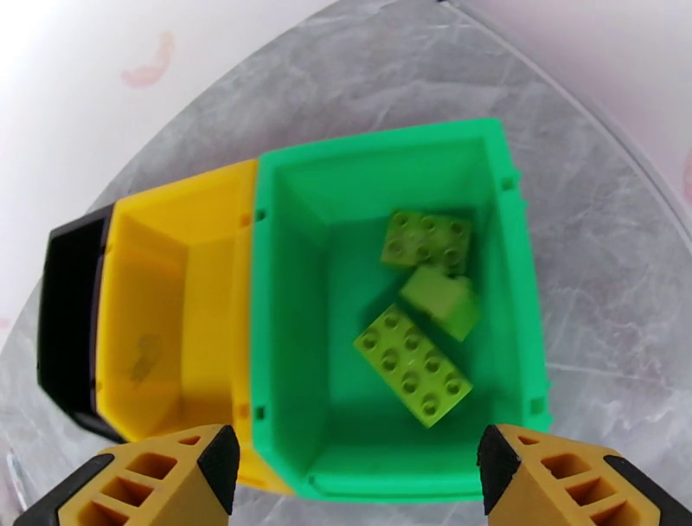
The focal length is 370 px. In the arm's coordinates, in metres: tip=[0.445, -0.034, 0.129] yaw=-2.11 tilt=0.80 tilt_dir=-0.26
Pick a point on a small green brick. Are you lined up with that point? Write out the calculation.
Small green brick: at (419, 373)
Where the gripper would land if lowered vertically: (412, 408)
Error right in the picture: about 0.004 m
Error up in the picture: about 0.019 m
Picture right, in the arm's axes = (cos(yaw), sin(yaw)) = (cos(-2.11), sin(-2.11)) = (-0.513, -0.858)
Picture up, in the arm's axes = (-sin(yaw), cos(yaw)) = (0.858, -0.513)
Move = error right * picture right + error up * picture up = 0.004 * (-0.513, -0.858) + 0.019 * (0.858, -0.513) = (0.014, -0.013) m
Target = tip + move = (0.445, -0.034) + (0.014, -0.013) = (0.459, -0.047) m
Distance to move = sqrt(0.014^2 + (-0.013)^2) = 0.019 m
Lined up (within 0.02 m)? 0.019 < 0.02, so yes
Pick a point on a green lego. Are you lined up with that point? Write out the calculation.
Green lego: at (448, 298)
Where the gripper would land if lowered vertically: (412, 408)
Error right in the picture: about 0.021 m
Error up in the picture: about 0.055 m
Picture right, in the arm's axes = (cos(yaw), sin(yaw)) = (cos(-2.11), sin(-2.11)) = (-0.513, -0.858)
Picture up, in the arm's axes = (-sin(yaw), cos(yaw)) = (0.858, -0.513)
Move = error right * picture right + error up * picture up = 0.021 * (-0.513, -0.858) + 0.055 * (0.858, -0.513) = (0.036, -0.046) m
Target = tip + move = (0.445, -0.034) + (0.036, -0.046) = (0.481, -0.080) m
Distance to move = sqrt(0.036^2 + (-0.046)^2) = 0.058 m
Lined up (within 0.02 m)? 0.058 >= 0.02, so no
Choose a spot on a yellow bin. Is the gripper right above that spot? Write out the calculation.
Yellow bin: at (174, 302)
Where the gripper would land if lowered vertically: (412, 408)
Error right in the picture: about -0.173 m
Error up in the picture: about 0.065 m
Picture right, in the arm's axes = (cos(yaw), sin(yaw)) = (cos(-2.11), sin(-2.11)) = (-0.513, -0.858)
Picture up, in the arm's axes = (-sin(yaw), cos(yaw)) = (0.858, -0.513)
Move = error right * picture right + error up * picture up = -0.173 * (-0.513, -0.858) + 0.065 * (0.858, -0.513) = (0.145, 0.115) m
Target = tip + move = (0.445, -0.034) + (0.145, 0.115) = (0.590, 0.081) m
Distance to move = sqrt(0.145^2 + 0.115^2) = 0.185 m
Lined up (within 0.02 m)? 0.185 >= 0.02, so no
